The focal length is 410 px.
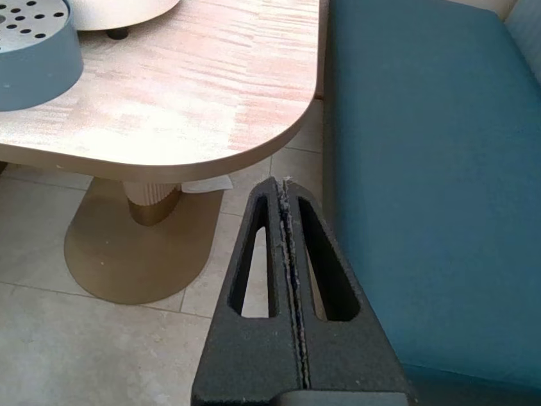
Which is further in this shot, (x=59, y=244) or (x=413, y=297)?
(x=59, y=244)

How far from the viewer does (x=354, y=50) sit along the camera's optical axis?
1.07 metres

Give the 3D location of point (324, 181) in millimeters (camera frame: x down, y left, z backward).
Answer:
(-48, -119, -957)

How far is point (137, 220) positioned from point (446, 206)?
2.496ft

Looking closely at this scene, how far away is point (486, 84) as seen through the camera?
1042mm

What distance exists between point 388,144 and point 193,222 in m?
0.56

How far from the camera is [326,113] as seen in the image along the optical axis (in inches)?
41.92

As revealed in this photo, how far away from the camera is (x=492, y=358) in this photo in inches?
23.82

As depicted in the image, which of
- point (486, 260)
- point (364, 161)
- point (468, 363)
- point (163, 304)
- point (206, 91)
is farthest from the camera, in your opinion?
point (163, 304)

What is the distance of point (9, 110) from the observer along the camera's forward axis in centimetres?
31.4

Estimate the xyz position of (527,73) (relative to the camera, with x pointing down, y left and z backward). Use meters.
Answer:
(-0.330, -0.654, -1.103)

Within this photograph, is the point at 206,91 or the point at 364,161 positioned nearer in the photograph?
the point at 206,91

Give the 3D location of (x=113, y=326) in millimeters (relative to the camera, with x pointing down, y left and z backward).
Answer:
(288, 368, -928)

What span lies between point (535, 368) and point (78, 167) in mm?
661

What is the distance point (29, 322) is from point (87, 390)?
21.8 cm

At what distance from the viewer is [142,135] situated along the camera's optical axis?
1.042 ft

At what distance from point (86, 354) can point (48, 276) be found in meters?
0.23

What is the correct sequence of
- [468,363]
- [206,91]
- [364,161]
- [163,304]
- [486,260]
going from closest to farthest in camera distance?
[206,91], [468,363], [486,260], [364,161], [163,304]

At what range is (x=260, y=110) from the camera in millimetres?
357

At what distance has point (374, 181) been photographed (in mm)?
779

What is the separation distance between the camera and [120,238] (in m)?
1.07

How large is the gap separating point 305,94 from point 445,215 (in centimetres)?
47.4
